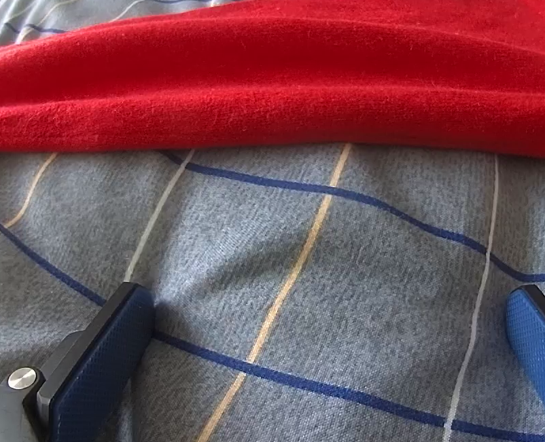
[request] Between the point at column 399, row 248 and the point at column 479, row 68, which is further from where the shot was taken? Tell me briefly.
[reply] My answer is the point at column 479, row 68.
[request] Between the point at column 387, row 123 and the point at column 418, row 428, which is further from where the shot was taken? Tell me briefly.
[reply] My answer is the point at column 387, row 123.
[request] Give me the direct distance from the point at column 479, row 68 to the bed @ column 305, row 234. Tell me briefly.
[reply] The distance is about 9.0 cm.
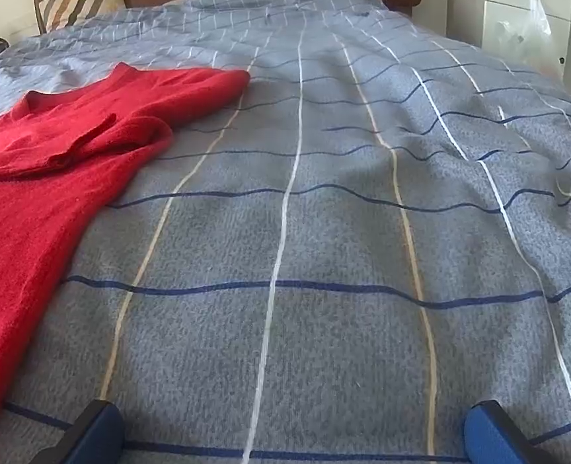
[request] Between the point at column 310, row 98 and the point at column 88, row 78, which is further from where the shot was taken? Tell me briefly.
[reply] My answer is the point at column 88, row 78.
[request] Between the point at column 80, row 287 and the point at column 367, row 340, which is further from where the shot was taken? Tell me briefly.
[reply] My answer is the point at column 80, row 287.
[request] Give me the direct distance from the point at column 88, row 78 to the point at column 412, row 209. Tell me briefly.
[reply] The distance is about 49.4 cm.
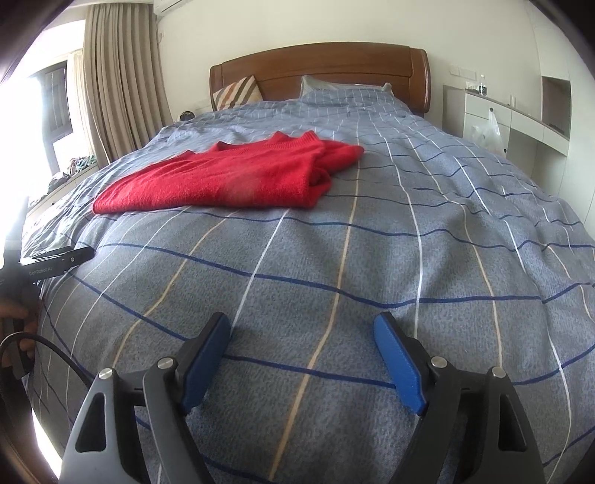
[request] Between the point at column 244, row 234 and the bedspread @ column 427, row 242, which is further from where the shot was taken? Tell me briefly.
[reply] My answer is the point at column 244, row 234.
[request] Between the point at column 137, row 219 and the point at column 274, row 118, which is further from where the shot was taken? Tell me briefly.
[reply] My answer is the point at column 274, row 118.
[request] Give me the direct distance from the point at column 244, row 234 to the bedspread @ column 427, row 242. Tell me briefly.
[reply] The distance is about 11.9 cm.
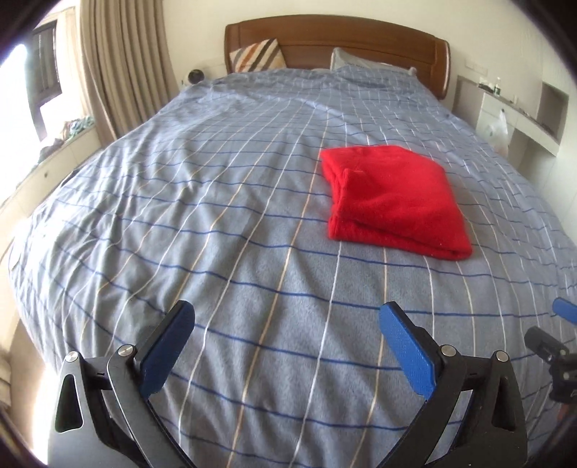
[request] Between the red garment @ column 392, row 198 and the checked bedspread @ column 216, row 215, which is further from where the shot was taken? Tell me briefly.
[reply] My answer is the checked bedspread.
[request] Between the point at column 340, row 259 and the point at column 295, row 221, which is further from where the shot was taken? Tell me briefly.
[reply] My answer is the point at column 295, row 221.
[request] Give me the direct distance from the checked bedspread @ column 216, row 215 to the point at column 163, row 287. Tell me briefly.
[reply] The distance is about 10.9 cm.
